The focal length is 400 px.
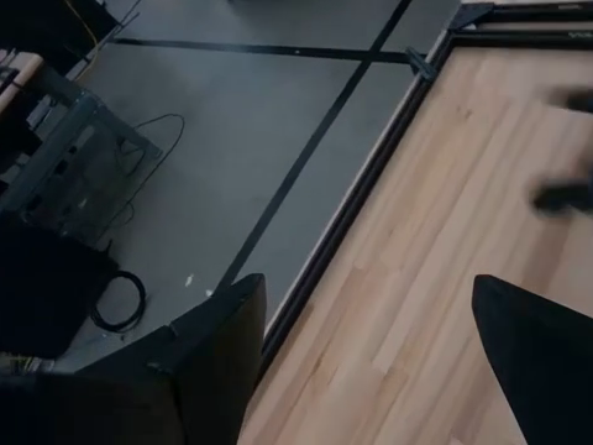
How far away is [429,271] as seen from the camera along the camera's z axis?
0.505 metres

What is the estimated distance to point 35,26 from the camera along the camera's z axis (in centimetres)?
348.3

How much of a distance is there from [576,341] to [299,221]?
178.7cm

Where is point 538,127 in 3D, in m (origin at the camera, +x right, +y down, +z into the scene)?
(0.332, -0.131, 0.520)

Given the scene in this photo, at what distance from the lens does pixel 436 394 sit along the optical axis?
1.413 ft

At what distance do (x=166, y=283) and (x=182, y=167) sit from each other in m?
0.805

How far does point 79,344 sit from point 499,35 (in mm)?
2405

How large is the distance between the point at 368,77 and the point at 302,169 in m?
0.628

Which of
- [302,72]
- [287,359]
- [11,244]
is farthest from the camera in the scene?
[302,72]

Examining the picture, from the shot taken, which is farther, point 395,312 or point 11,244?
point 11,244

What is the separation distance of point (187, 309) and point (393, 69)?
158.3 cm

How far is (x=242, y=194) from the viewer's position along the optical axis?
215.2cm

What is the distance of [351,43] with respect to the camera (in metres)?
2.342

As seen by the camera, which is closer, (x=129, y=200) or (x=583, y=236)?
(x=583, y=236)

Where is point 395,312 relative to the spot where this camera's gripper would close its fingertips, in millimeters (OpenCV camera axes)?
(108, 95, 395)

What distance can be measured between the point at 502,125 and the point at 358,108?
60.76 inches

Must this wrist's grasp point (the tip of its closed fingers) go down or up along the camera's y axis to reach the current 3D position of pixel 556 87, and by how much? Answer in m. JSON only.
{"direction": "up", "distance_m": 0.214}

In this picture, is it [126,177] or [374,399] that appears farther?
[126,177]

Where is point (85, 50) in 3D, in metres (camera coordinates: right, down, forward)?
(-1.914, -1.577, 3.834)

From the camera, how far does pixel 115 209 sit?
2.746m

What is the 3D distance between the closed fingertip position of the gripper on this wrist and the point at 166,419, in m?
0.064

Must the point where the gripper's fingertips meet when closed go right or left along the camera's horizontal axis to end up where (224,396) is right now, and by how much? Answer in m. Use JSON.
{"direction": "left", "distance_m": 0.034}

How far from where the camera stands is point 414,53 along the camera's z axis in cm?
66.5

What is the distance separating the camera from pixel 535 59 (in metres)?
0.576

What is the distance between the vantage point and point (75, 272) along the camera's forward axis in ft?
7.416

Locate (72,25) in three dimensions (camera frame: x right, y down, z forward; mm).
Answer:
(-1968, -1741, 3713)

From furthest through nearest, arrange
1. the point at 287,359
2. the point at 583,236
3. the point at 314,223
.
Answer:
the point at 314,223 → the point at 287,359 → the point at 583,236
